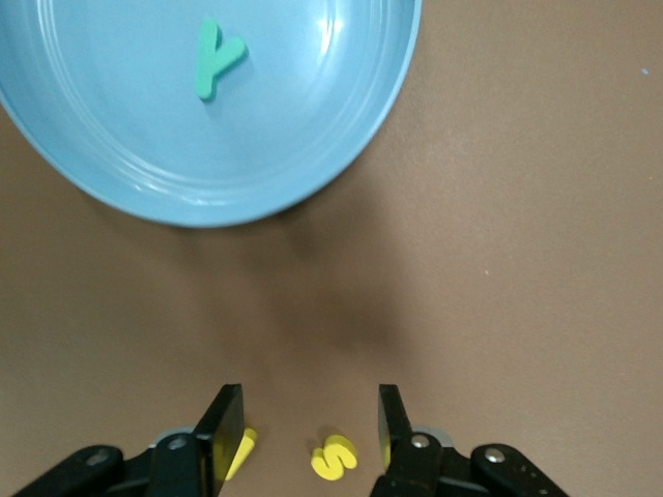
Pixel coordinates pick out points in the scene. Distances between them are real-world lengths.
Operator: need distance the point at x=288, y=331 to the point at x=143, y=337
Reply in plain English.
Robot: My estimate is 0.084 m.
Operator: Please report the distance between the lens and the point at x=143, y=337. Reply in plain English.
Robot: Close to 0.227 m.
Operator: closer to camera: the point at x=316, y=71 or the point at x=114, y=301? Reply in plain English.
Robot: That's the point at x=316, y=71.
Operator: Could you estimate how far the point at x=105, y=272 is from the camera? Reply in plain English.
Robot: 0.221 m from the camera.
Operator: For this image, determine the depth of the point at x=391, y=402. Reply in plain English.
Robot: It's roughly 0.141 m from the lens.
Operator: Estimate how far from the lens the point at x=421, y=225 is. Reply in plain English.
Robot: I'd say 0.204 m.
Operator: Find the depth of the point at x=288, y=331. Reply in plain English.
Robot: I'd say 0.220 m.
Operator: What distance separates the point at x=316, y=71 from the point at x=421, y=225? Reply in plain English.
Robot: Looks like 0.090 m.
